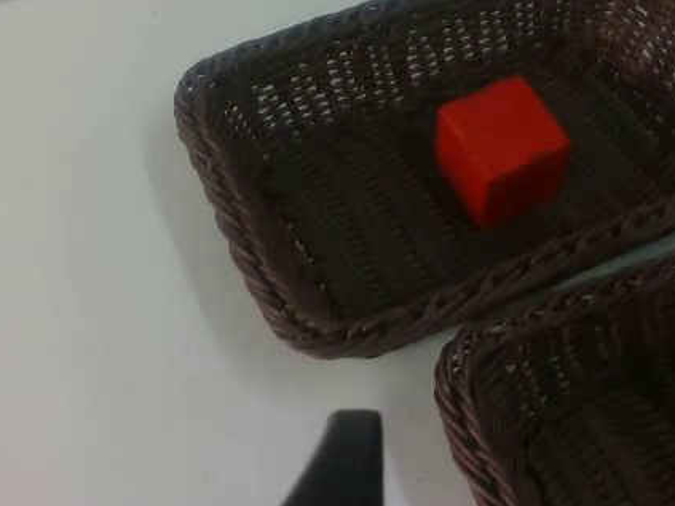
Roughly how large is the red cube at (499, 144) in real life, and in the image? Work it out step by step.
Physical span ≈ 6.8 cm
Opposite edges: (474, 93), (531, 207)
Span in the image = √((531 − 474)² + (207 − 93)²) = 127 px
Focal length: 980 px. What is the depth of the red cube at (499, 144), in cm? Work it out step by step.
Depth = focal length × physical span ÷ span in the image = 980 × 6.8 ÷ 127 = 52.5 cm
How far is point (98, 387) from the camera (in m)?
0.484
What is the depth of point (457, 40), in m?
0.563
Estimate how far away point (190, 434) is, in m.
0.469
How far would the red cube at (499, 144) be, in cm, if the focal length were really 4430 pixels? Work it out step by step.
Depth = focal length × physical span ÷ span in the image = 4430 × 6.8 ÷ 127 = 237.2 cm
